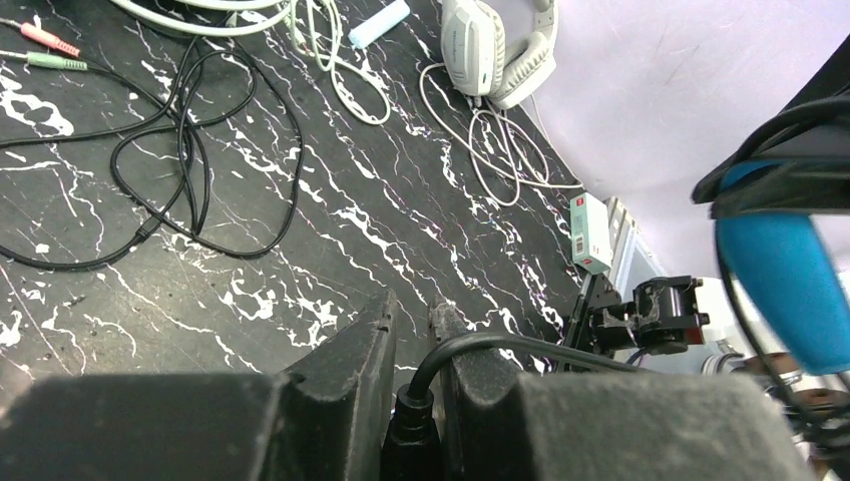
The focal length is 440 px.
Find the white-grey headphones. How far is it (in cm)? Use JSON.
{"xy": [497, 72], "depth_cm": 55.9}
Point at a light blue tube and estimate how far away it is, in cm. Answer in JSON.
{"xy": [373, 32], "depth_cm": 52.2}
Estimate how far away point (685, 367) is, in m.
0.763
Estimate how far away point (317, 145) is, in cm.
43.2
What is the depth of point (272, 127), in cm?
40.7
